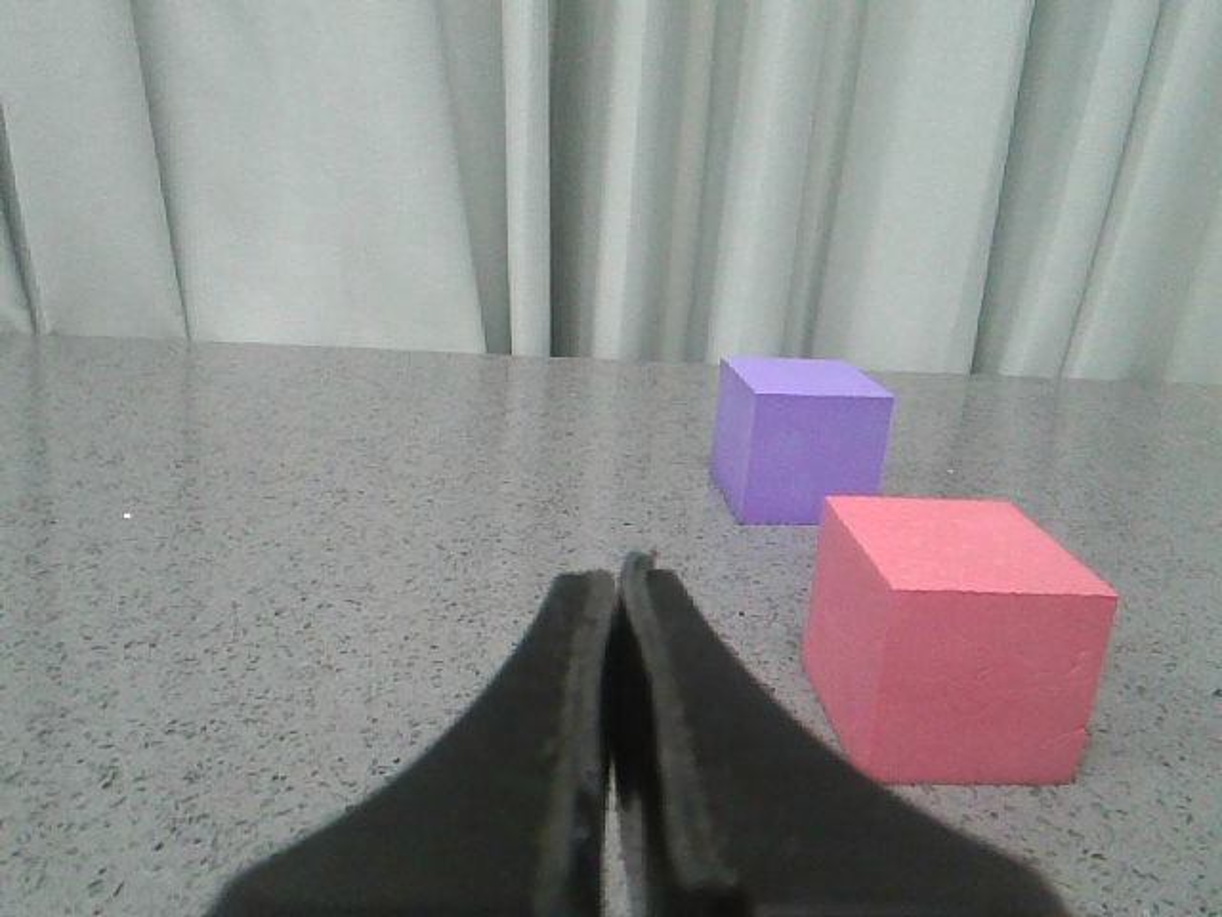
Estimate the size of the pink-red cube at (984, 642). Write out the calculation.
Real size ≈ 8.3 cm
Edges: (806, 637), (1104, 646)
Apparent size = √((1104 − 806)² + (646 − 637)²) = 298 px
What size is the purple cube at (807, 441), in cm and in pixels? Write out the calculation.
Real size ≈ 7.8 cm
Edges: (715, 438), (887, 445)
Apparent size = √((887 − 715)² + (445 − 438)²) = 172 px
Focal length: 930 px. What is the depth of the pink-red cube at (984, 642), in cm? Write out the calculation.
Depth = focal length × real size ÷ apparent size = 930 × 8.3 ÷ 298 = 25.9 cm
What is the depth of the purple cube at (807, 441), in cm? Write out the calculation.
Depth = focal length × real size ÷ apparent size = 930 × 7.8 ÷ 172 = 42.2 cm
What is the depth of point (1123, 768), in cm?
26.3
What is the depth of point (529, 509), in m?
0.402
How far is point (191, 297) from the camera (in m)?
0.621
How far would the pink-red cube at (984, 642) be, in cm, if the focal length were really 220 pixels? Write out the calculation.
Depth = focal length × real size ÷ apparent size = 220 × 8.3 ÷ 298 = 6.1 cm
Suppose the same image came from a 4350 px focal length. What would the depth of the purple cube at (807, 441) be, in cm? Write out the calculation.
Depth = focal length × real size ÷ apparent size = 4350 × 7.8 ÷ 172 = 197.3 cm
